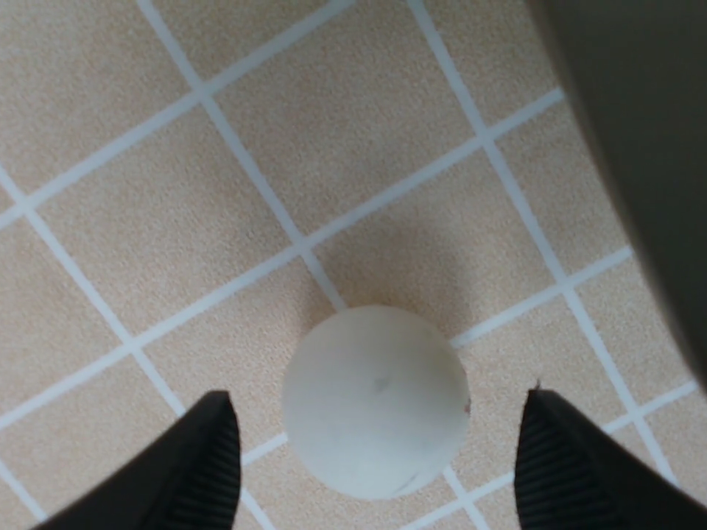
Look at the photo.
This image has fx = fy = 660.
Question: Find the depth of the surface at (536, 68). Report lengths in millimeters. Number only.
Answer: 138

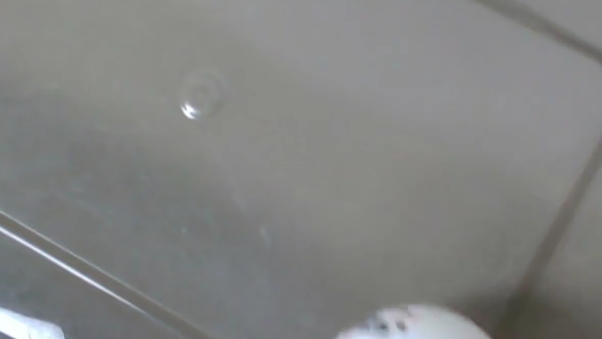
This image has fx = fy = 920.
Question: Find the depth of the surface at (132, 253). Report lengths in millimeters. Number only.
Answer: 222

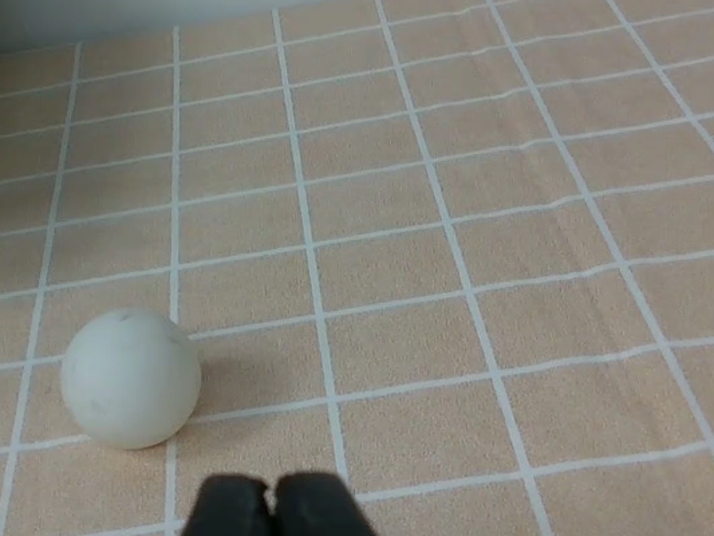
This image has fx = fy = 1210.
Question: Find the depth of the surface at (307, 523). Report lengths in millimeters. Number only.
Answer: 102

